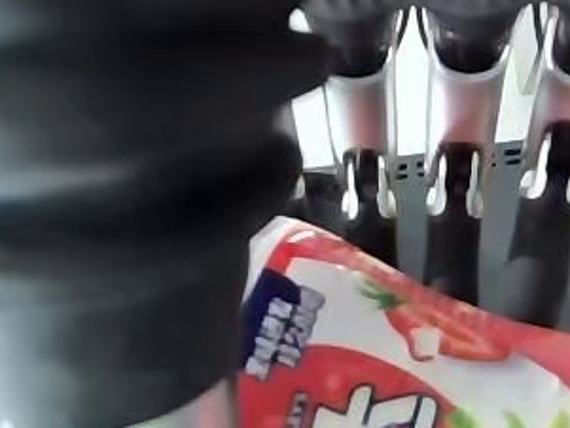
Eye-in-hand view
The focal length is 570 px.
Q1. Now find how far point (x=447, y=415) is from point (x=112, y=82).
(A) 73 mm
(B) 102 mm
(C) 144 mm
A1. (A)

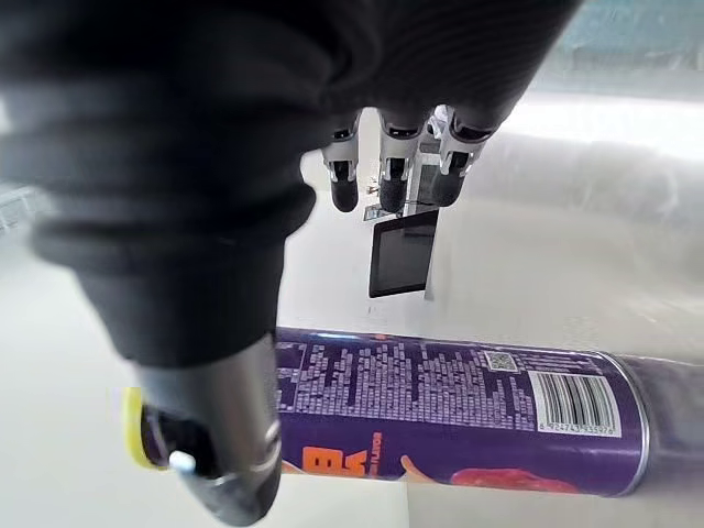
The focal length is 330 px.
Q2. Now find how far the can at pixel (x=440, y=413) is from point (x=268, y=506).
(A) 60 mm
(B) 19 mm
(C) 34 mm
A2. (A)

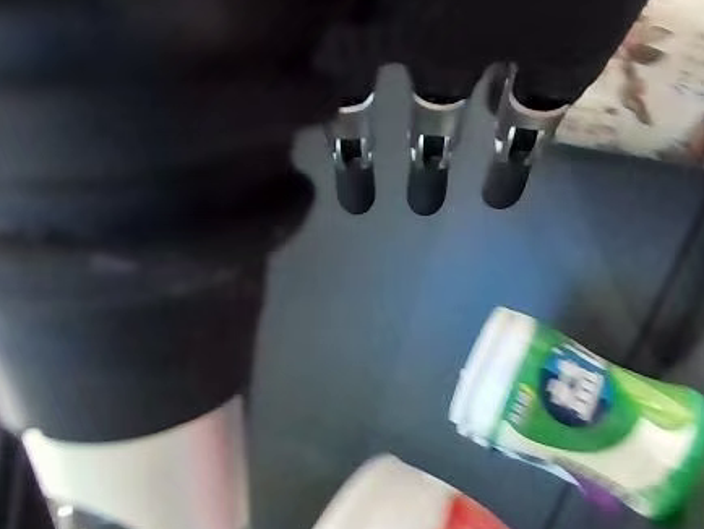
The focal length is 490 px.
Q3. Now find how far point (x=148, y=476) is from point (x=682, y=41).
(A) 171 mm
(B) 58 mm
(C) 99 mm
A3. (A)

